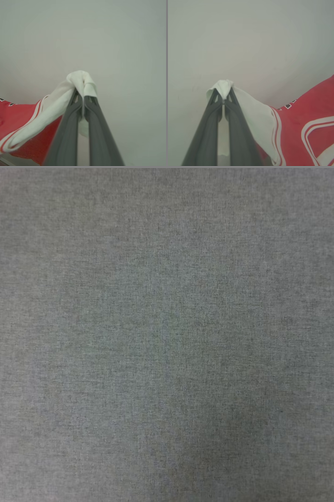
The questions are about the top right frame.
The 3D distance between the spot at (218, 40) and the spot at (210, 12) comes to 6.5 cm.
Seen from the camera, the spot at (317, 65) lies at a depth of 43.8 cm.
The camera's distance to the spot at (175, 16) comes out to 21.3 cm.
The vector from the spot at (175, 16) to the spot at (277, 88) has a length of 35.4 cm.
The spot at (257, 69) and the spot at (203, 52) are 16.1 cm apart.
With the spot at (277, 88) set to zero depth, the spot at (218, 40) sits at -13.1 cm.
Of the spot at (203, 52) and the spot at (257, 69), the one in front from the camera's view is the spot at (203, 52).
